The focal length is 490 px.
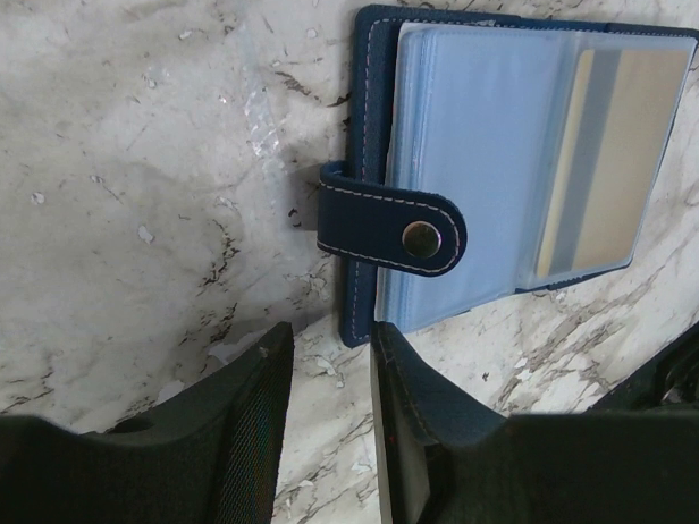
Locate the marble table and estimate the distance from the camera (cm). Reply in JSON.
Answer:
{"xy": [39, 162], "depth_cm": 10.4}

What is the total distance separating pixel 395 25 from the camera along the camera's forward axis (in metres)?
0.125

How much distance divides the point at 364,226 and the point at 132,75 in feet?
0.205

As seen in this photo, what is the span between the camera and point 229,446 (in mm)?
71

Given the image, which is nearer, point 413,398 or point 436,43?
point 413,398

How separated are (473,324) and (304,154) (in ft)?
0.368

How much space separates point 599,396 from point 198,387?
29.6 cm

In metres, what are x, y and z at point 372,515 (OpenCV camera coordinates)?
(0.011, 0.117, 0.224)

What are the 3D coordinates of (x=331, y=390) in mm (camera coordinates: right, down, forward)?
(-6, 47, 178)

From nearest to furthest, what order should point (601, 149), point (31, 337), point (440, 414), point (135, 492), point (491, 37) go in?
point (135, 492) < point (440, 414) < point (31, 337) < point (491, 37) < point (601, 149)

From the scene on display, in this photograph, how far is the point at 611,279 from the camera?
0.258 meters

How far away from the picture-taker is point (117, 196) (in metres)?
0.114

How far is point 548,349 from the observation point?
25.1cm

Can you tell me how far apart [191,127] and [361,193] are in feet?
0.143

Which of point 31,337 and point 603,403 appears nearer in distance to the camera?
point 31,337

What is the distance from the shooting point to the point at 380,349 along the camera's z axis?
4.57 inches

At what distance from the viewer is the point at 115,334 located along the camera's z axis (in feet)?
0.416

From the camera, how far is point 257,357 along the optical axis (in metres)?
0.109

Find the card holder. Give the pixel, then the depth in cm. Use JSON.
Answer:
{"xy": [506, 150], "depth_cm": 15.9}
